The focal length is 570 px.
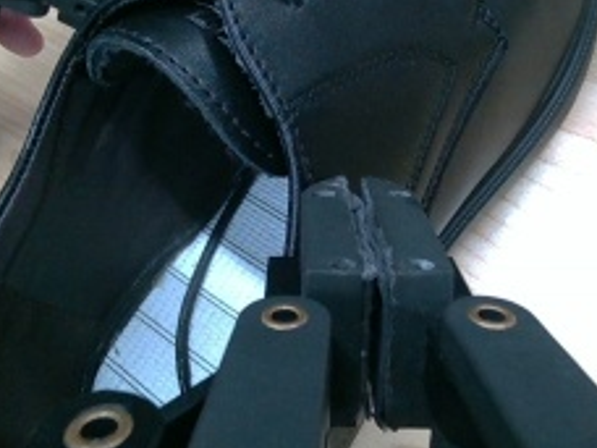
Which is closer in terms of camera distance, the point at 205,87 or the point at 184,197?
the point at 205,87

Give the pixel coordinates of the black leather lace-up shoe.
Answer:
[370, 27]

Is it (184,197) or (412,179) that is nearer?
(412,179)

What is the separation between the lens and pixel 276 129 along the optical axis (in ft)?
0.34

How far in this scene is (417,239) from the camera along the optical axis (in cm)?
8.6

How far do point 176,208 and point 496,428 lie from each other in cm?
14.9

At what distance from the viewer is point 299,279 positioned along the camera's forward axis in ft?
0.29

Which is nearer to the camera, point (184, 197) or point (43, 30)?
point (184, 197)

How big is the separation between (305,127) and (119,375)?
0.437 ft

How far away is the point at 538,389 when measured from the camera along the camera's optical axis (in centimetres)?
6.1

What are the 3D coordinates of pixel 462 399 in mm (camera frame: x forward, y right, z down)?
(68, 19, 21)

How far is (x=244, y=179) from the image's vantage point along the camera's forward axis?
206mm

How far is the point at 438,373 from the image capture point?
0.08 metres

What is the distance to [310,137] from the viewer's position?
4.16 inches

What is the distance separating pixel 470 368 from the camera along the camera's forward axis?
6.6cm

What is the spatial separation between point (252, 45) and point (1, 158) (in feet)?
0.69

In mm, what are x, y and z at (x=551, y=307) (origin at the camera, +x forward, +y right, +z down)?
(162, 72, 24)

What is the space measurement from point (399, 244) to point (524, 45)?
0.11 meters
